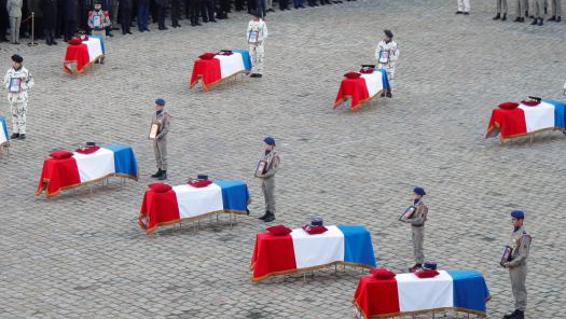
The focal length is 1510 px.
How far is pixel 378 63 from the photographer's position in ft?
93.0

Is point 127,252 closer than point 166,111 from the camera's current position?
Yes

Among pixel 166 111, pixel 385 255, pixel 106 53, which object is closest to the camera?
pixel 385 255

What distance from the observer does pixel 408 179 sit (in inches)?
915

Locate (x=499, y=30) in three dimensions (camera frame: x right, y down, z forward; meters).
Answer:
(5.09, -3.02, 35.33)

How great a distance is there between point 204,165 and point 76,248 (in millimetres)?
4160

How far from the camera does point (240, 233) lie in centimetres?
2095

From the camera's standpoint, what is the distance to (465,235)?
67.7ft

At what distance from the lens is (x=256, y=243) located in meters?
19.2

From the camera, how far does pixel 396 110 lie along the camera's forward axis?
27.6 metres

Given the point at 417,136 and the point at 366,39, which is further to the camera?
the point at 366,39

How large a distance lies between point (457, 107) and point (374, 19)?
30.6 ft

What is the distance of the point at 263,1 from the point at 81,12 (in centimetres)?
477

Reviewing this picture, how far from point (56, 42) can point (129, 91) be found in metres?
5.42

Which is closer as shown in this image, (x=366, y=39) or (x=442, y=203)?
(x=442, y=203)

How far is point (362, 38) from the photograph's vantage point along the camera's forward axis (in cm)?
3440

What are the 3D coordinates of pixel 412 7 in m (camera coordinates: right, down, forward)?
(3.32, -3.92, 38.63)

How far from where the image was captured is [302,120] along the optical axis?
2687 centimetres

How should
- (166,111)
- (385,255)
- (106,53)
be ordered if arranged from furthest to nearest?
(106,53), (166,111), (385,255)

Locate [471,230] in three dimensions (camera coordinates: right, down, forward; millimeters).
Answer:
(2605, 974, 20859)

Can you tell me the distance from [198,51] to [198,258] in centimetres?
1358

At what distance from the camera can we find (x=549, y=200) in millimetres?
22192

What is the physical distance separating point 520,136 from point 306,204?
4965 mm
